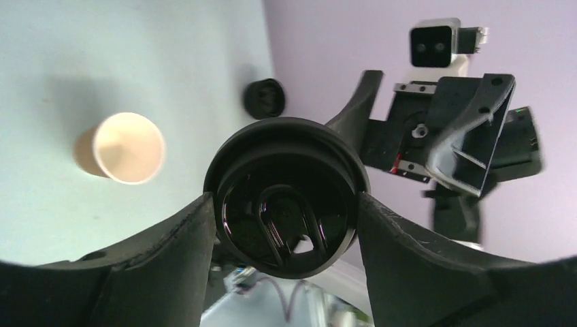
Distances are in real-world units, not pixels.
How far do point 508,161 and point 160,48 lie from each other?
531 millimetres

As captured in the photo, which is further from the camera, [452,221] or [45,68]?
[45,68]

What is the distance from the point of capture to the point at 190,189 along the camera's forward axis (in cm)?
54.5

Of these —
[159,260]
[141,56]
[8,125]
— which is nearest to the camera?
[159,260]

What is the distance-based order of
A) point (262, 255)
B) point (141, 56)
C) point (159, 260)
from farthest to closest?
point (141, 56) > point (262, 255) > point (159, 260)

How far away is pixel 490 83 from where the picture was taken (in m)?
0.232

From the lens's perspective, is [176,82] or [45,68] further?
[176,82]

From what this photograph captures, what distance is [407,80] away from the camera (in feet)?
1.008

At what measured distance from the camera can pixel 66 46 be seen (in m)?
0.383

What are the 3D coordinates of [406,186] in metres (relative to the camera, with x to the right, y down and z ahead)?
(0.298, 0.056, 0.745)

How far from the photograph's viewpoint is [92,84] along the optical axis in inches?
16.09

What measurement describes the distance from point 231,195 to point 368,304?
17.95 inches

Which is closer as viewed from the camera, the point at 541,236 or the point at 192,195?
the point at 192,195

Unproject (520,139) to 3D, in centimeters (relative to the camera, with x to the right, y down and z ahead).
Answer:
(22.2, -2.3, 27.8)

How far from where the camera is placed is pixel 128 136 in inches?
16.00

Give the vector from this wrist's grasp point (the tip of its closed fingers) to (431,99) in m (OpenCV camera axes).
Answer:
(0.139, -0.081, 0.132)

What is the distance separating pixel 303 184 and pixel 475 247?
30.6 centimetres

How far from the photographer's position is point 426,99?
11.19 inches

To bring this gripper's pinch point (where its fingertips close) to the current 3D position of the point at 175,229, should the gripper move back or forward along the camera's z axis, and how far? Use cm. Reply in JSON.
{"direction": "back", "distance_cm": 5.4}

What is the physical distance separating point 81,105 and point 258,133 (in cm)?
37.7

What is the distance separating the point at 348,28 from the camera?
738 mm

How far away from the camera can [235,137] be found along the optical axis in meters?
0.143

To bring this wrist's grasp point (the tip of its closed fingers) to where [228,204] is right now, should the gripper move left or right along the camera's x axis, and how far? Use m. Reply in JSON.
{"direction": "left", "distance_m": 0.028}

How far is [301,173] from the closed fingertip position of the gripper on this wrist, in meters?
0.019

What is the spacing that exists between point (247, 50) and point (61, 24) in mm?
389

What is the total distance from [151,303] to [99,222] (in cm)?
40.6

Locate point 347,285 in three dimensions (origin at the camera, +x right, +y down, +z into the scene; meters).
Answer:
(0.101, 0.212, 0.512)
